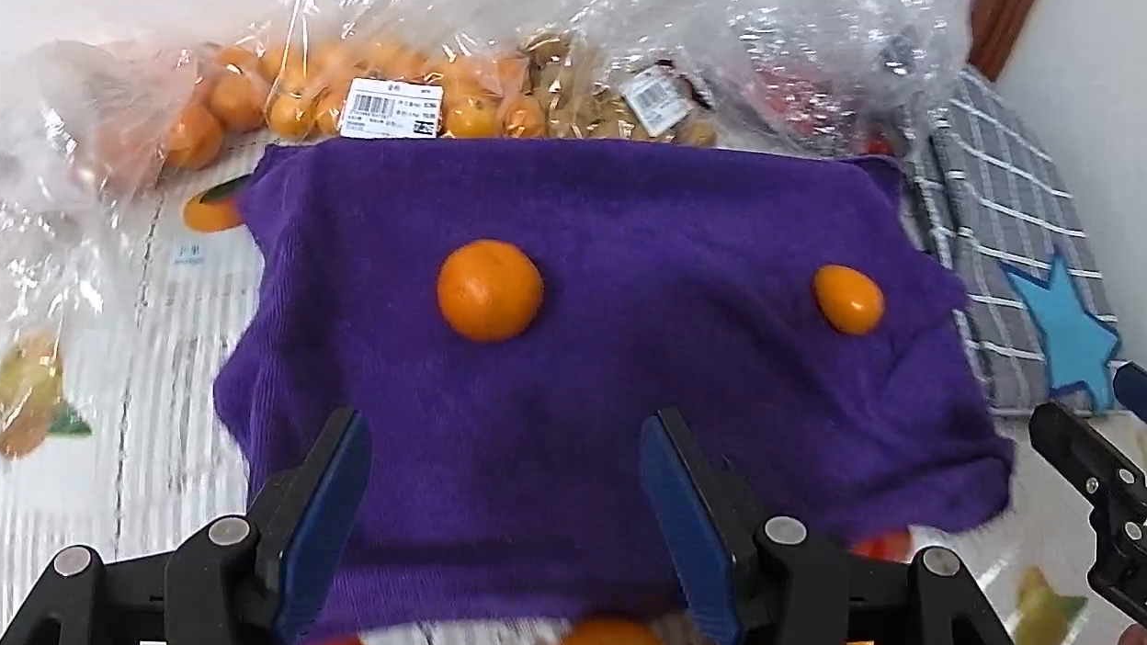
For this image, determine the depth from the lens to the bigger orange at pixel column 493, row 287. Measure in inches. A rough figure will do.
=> That's 9 in.
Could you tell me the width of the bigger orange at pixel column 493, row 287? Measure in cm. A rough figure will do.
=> 4 cm wide.
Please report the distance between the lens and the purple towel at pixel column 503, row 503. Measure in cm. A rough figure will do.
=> 20 cm.
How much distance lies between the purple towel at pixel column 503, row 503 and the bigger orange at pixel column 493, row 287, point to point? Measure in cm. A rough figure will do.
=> Looks like 8 cm.
